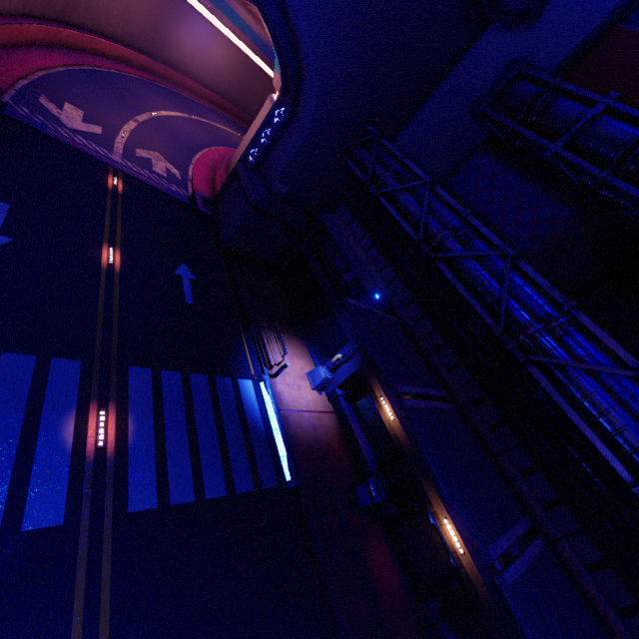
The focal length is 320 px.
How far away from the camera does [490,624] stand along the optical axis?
33.1ft

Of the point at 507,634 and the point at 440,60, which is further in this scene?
the point at 440,60

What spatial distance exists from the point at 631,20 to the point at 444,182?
10.1 metres

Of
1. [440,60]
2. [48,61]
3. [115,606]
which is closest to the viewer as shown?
[115,606]

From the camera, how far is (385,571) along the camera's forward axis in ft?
39.4

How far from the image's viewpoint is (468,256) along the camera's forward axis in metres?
11.8

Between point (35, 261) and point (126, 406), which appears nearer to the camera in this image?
point (126, 406)

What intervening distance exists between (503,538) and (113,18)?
43.7 m

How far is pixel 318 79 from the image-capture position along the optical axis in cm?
1538

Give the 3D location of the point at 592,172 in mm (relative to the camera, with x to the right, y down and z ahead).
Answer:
(10817, -5834, 12656)

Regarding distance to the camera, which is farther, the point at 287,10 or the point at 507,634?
the point at 287,10

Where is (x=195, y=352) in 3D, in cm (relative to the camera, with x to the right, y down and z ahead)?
(-511, 137, 1313)

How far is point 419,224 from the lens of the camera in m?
13.8

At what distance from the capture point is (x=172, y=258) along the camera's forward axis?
1625 cm

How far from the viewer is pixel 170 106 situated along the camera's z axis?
106 feet

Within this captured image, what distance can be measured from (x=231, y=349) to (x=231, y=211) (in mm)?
10158

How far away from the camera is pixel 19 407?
8.10 metres

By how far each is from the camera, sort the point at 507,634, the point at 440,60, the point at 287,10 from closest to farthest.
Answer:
the point at 507,634 < the point at 287,10 < the point at 440,60

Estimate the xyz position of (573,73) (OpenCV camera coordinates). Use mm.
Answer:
(12700, -12301, 15969)

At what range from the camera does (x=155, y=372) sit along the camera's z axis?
11312mm

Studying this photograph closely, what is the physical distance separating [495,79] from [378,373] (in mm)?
16306

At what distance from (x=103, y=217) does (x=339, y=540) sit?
17.0 m

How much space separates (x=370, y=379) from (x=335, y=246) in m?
8.82
